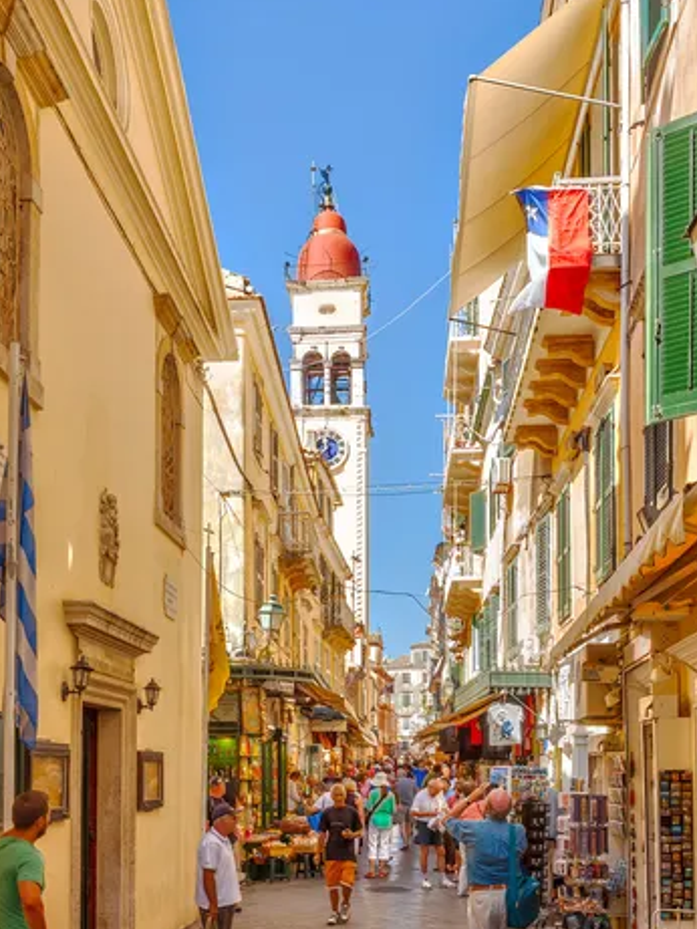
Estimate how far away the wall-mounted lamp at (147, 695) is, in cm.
1353.5
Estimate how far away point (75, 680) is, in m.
10.578
